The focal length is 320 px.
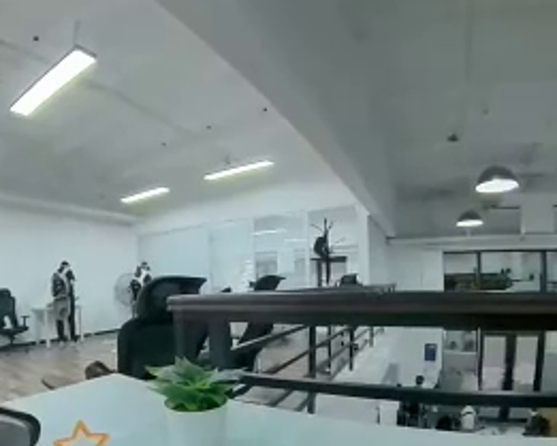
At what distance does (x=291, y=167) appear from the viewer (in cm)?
568.6

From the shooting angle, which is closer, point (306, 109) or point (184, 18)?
point (184, 18)

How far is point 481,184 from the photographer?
3.44 metres

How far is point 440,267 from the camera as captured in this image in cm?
618.5

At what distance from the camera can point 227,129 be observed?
16.223 ft

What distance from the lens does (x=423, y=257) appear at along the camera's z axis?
20.696 feet

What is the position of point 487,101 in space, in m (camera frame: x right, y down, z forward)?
(2.582, -1.612, 3.703)

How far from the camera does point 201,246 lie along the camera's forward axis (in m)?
5.49

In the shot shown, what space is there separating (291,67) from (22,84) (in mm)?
3359

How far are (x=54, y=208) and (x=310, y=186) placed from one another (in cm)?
449.7

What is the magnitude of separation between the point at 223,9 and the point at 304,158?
4363mm

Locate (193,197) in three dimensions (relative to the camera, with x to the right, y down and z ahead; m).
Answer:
(-1.533, -0.490, 5.778)

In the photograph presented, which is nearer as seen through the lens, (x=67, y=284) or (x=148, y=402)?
(x=148, y=402)

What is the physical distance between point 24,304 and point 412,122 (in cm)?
662.6

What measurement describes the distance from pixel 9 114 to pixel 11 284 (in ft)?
8.90

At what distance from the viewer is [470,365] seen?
19.010 feet

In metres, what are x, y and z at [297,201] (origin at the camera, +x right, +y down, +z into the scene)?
(0.324, -0.366, 5.524)

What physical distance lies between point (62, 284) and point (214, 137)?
3.52 m

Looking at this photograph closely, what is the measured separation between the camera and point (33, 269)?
4623mm

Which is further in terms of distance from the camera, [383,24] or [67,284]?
[67,284]

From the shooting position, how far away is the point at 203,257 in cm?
543.1

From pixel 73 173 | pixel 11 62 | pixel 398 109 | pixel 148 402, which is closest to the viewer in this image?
pixel 148 402

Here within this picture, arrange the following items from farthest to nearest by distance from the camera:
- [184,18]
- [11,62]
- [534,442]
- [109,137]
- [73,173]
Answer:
1. [73,173]
2. [109,137]
3. [11,62]
4. [184,18]
5. [534,442]
